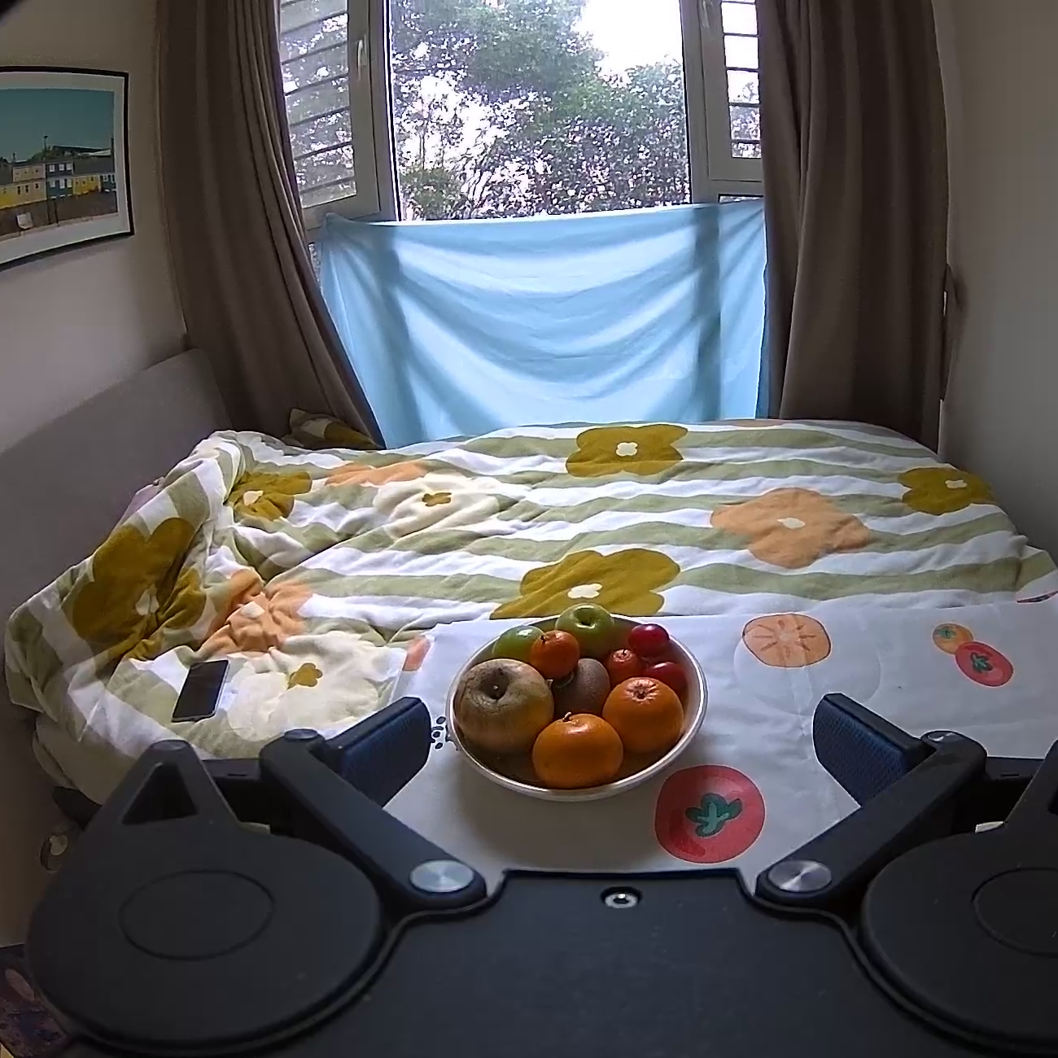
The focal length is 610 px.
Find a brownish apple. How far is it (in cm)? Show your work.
Location: (503, 704)
Edges: (469, 749), (531, 666)
Size in the image = sqrt((531 - 469)^2 + (749 - 666)^2) = 104 px
True size ≈ 7.4 cm
Distance from the camera = focal length * true size / size in the image = 610 * 7.4 / 104 = 43.4 cm
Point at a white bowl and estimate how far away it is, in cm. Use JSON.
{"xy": [686, 732], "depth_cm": 40.8}
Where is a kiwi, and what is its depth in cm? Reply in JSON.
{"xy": [583, 686], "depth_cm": 43.9}
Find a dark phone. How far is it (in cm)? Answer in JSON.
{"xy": [199, 691], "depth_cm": 74.0}
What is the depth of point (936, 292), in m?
1.33
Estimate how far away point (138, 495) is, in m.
0.94
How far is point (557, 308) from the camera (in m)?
1.59
